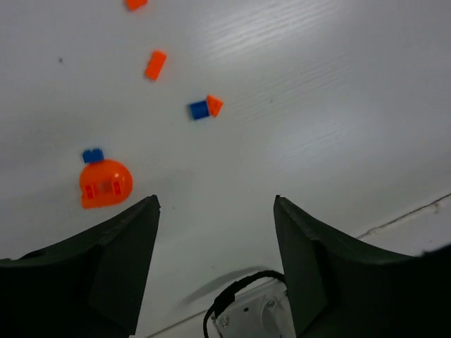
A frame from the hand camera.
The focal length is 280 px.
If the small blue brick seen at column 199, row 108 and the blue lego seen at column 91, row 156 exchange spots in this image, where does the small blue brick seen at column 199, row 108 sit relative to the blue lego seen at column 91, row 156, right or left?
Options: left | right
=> left
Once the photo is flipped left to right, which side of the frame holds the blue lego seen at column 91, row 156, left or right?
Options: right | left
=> right
